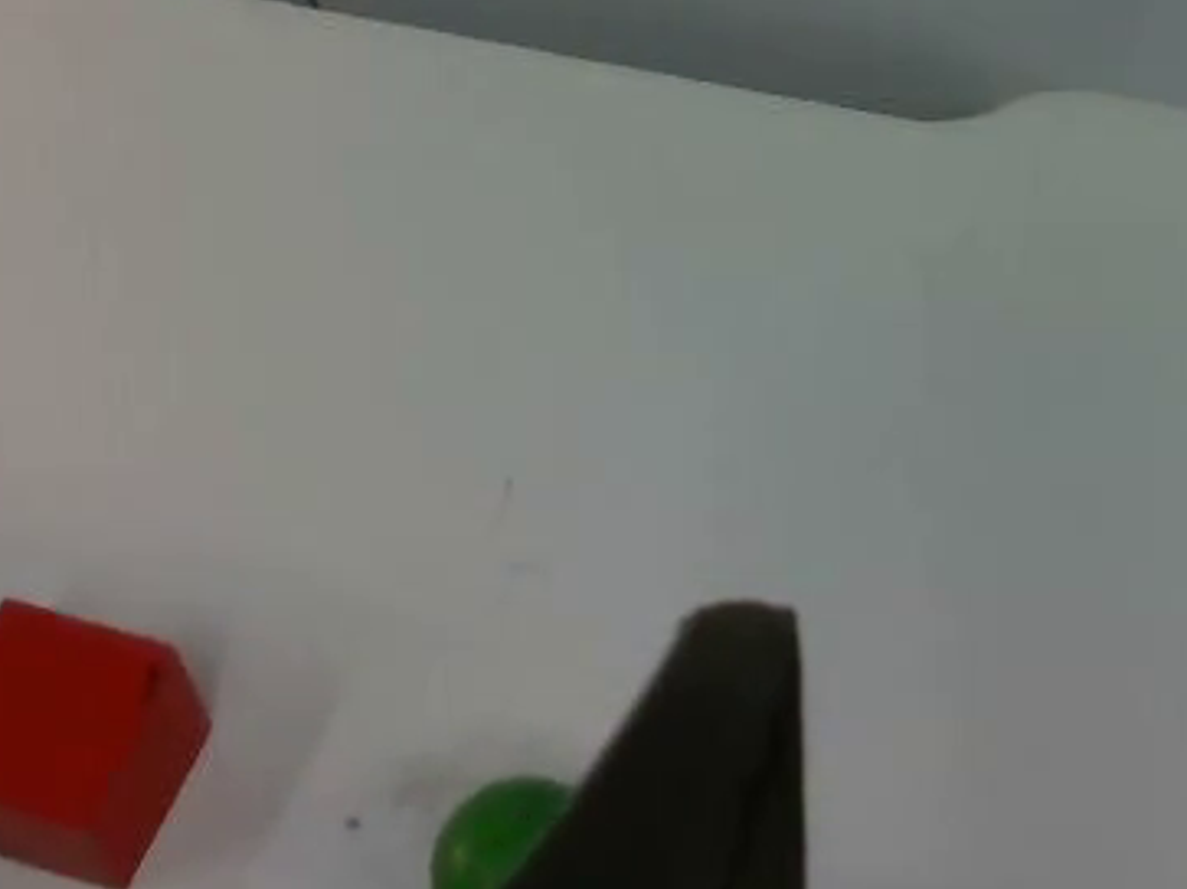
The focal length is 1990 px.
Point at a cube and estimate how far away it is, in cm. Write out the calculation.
Location: (53, 740)
Edges: (3, 855), (116, 629)
Size in pixels = sqrt((116 - 3)^2 + (855 - 629)^2) = 253 px
Physical size ≈ 6.2 cm
Depth = focal length * physical size / size in pixels = 1990 * 6.2 / 253 = 48.8 cm
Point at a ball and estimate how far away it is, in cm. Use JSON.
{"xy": [495, 848], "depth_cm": 50.0}
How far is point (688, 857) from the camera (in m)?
0.09
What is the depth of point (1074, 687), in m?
0.58
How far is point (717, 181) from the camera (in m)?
0.70
